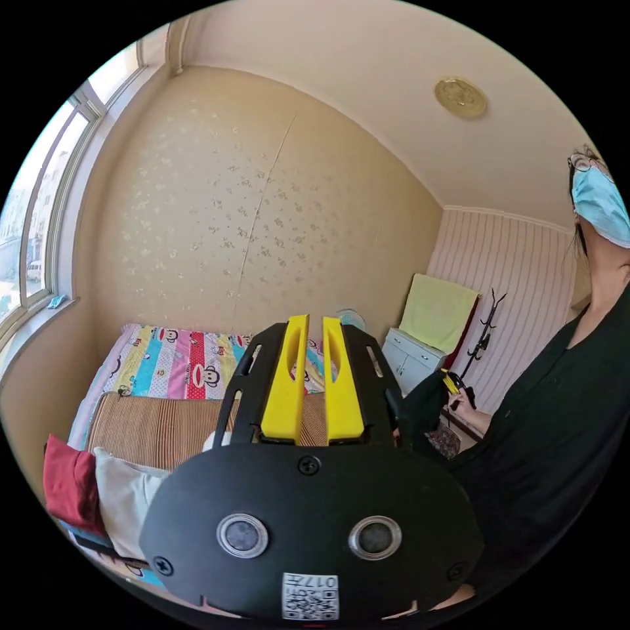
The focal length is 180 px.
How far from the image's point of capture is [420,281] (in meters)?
2.550

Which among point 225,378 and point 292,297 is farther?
point 292,297

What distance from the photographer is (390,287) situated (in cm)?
242.6

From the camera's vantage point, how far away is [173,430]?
1.942ft

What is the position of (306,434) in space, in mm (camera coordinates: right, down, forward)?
(-62, 589, 855)

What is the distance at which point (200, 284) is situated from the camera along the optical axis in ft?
4.382

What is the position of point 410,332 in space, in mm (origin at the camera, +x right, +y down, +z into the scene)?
(1392, 167, 2598)

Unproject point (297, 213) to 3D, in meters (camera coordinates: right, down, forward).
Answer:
(-0.191, -0.970, 1.494)

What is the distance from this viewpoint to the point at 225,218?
4.045 ft

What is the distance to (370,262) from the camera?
2102 mm

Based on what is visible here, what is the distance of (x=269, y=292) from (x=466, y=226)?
122.68 inches

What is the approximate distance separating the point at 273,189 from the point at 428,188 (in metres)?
2.375

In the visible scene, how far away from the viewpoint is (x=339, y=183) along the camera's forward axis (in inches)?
60.08

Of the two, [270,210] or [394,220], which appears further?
[394,220]

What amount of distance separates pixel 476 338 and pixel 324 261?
7.227 ft

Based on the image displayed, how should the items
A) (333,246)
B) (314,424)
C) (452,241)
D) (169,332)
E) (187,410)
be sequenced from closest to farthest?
1. (187,410)
2. (314,424)
3. (169,332)
4. (333,246)
5. (452,241)

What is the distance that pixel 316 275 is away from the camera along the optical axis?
1.839 meters

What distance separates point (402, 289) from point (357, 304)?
0.875m

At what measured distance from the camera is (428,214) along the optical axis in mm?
2277

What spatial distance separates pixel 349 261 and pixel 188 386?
6.088 feet

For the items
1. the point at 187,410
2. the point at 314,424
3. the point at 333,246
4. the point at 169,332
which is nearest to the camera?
the point at 187,410

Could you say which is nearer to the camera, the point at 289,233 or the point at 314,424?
the point at 314,424

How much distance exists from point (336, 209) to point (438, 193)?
1.992m
